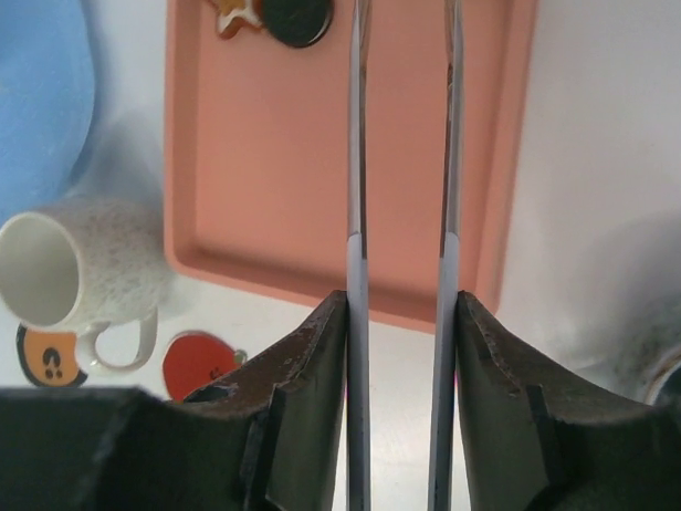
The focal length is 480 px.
In the image, the sideways direction away from the red apple-shaped coaster at (200, 358) for the gripper is right.
The way the salmon-pink tray at (257, 134) must go, vertically in the frame, to land at the red apple-shaped coaster at (200, 358) is down.
In image coordinates, the gripper lies on the following side of the salmon-pink tray at (257, 134): right.
